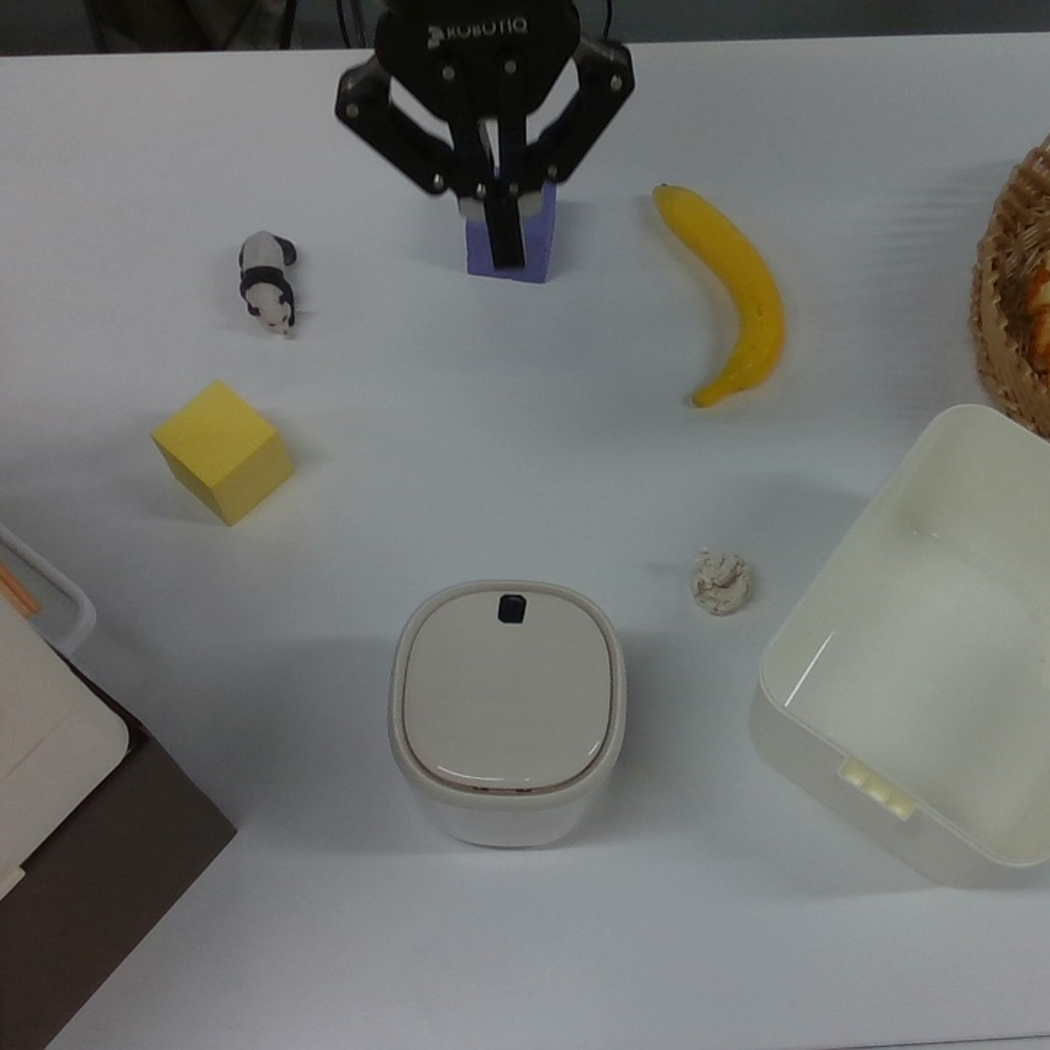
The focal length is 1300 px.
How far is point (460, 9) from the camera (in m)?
0.485
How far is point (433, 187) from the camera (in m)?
0.567
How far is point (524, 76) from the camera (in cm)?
52.5
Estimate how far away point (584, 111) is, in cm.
54.5
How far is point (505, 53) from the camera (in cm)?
52.1
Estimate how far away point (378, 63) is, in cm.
53.0
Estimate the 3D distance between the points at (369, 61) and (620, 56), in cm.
10.4
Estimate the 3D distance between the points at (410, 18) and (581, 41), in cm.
7.5
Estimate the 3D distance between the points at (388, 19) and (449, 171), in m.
0.073
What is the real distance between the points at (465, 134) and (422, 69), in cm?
3.2
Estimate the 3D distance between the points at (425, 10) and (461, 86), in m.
0.042
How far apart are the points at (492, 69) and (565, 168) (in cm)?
5.5
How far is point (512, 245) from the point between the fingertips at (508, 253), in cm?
1.6
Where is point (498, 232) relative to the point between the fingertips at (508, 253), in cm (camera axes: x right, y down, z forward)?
-0.3, -0.5, -2.1
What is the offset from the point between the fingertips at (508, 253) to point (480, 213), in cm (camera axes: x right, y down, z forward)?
-1.1, -1.3, -2.4
